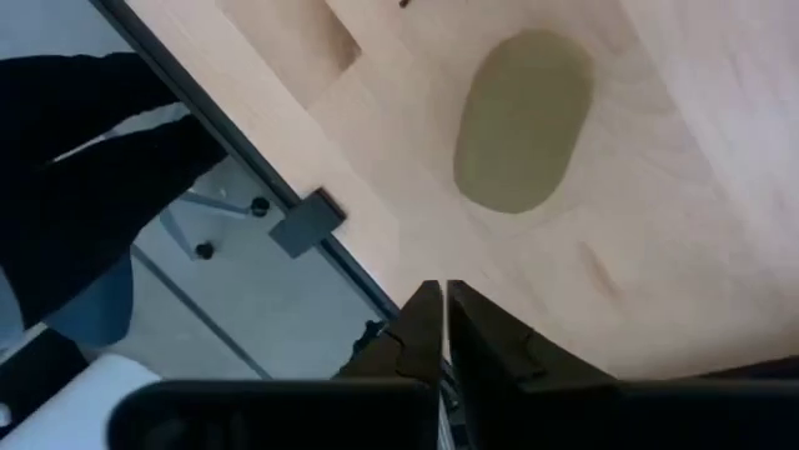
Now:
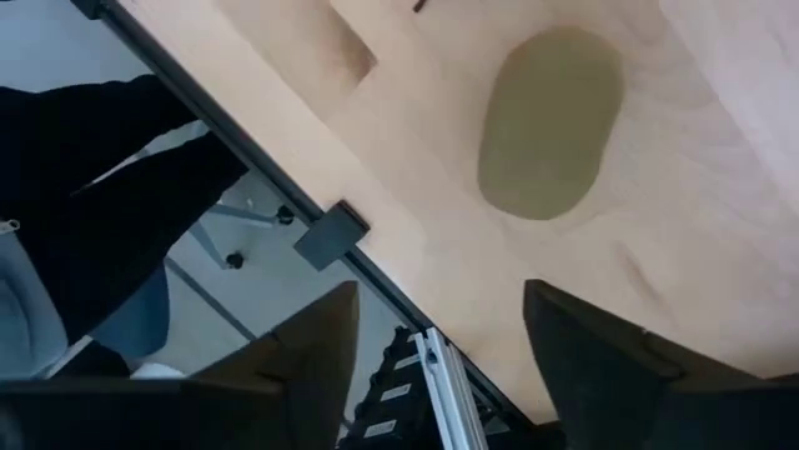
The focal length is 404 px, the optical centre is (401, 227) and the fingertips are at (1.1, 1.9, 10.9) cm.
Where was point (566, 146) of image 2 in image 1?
[537, 143]
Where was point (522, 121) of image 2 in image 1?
[497, 118]
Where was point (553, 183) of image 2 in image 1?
[524, 180]
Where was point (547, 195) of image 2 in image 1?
[519, 190]
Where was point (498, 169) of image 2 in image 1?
[473, 164]
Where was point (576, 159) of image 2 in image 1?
[545, 156]
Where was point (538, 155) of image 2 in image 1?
[511, 151]
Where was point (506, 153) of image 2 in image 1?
[481, 147]
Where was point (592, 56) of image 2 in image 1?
[564, 60]
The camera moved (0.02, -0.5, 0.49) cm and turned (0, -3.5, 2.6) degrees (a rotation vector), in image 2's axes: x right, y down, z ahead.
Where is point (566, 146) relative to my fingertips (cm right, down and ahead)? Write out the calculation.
Match in image 1: (537, 143)
Lens distortion: small
Without the rotation = (537, 143) rotated by (0, 3.5, -2.6) degrees = (561, 134)
Shift in y = 134 - 146 = -12 px
Pixels from centre = 134 - 227 = -93 px
Depth = (focal length * move down - pixels from centre * move ahead) / shift = (404 * (-0.5) - (-93) * 0.49) / (-12) = (-202 - (-45.57)) / (-12) = -156.43 / (-12) = 13.0 cm
Right of the camera = (x - centre x) * depth / focal length = (566 - 401) * 13.0 / 404 = 5.3 cm
Down from the camera = (y - centre y) * depth / focal length = (146 - 227) * 13.0 / 404 = -2.6 cm
Offset = (right, down, depth) - fingertips = (5.3, -2.6, 13.0) - (1.1, 1.9, 10.9) = (4.2, -4.5, 2.1) cm
Would the fingertips close on that exact spot? no
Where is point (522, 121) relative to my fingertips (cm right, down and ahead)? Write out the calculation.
Match in image 1: (497, 118)
Lens distortion: small
Without the rotation = (497, 118) rotated by (0, 3.5, -2.6) degrees = (518, 111)
Shift in y = 111 - 121 = -10 px
Pixels from centre = 111 - 227 = -116 px
Depth = (focal length * move down - pixels from centre * move ahead) / shift = (404 * (-0.5) - (-116) * 0.49) / (-10) = (-202 - (-56.84)) / (-10) = -145.16 / (-10) = 14.5 cm
Right of the camera = (x - centre x) * depth / focal length = (522 - 401) * 14.5 / 404 = 4.3 cm
Down from the camera = (y - centre y) * depth / focal length = (121 - 227) * 14.5 / 404 = -3.8 cm
Offset = (right, down, depth) - fingertips = (4.3, -3.8, 14.5) - (1.1, 1.9, 10.9) = (3.2, -5.7, 3.6) cm
Would the fingertips close on that exact spot? no
